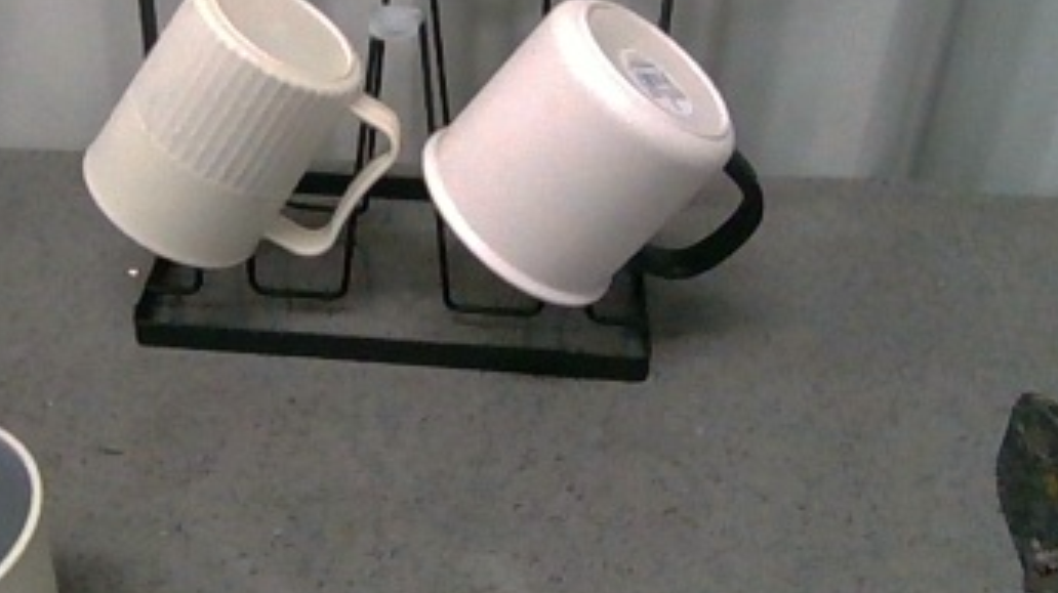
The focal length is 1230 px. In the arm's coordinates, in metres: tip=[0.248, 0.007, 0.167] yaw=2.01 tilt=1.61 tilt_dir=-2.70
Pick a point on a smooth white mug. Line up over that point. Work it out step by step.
Smooth white mug: at (250, 81)
Going straight down, the gripper lands: below the image
Gap right in the image: about -0.056 m
Gap up in the image: about 0.330 m
Image right, in the arm's axes = (cos(yaw), sin(yaw)) = (cos(2.01), sin(2.01)) = (-0.425, 0.905)
Image up, in the arm's axes = (-sin(yaw), cos(yaw)) = (-0.905, -0.425)
Move = gap right * image right + gap up * image up = -0.056 * (-0.425, 0.905) + 0.330 * (-0.905, -0.425) = (-0.275, -0.191) m
Target = tip + move = (0.248, 0.007) + (-0.275, -0.191) = (-0.027, -0.184) m
Length of the move = sqrt((-0.275)^2 + (-0.191)^2) = 0.335 m
Lined up to begin with (within 0.02 m)? 0.335 >= 0.02, so no
